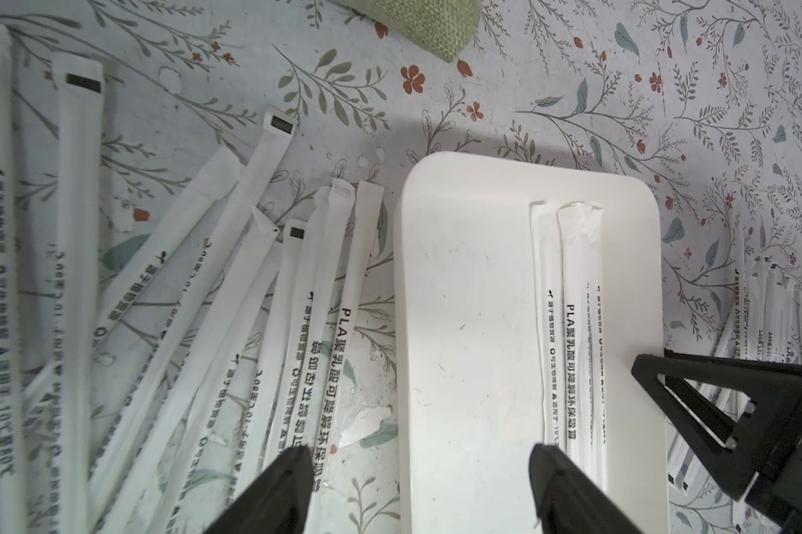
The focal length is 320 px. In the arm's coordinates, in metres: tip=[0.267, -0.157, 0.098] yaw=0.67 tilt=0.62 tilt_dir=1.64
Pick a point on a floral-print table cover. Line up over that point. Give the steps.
Floral-print table cover: pixel (716, 100)
Going straight down, the gripper lands at: (369, 384)
Offset right in the picture ≈ 0.343 m
Offset up in the picture ≈ 0.226 m
Picture right, in the arm's axes = (cos(yaw), sin(yaw)) = (cos(0.67), sin(0.67)) = (0.784, 0.621)
Picture up, in the arm's axes = (-sin(yaw), cos(yaw)) = (-0.621, 0.784)
Move = offset right · picture right + offset up · picture up = 0.343 · (0.784, 0.621) + 0.226 · (-0.621, 0.784) = (0.129, 0.390) m
Target = tip + move = (0.267, -0.157) + (0.129, 0.390) = (0.396, 0.233) m
Length of the move = √(0.129² + 0.390²) = 0.411 m
Lined up to begin with (within 0.02 m)? 0.411 ≥ 0.02, so no
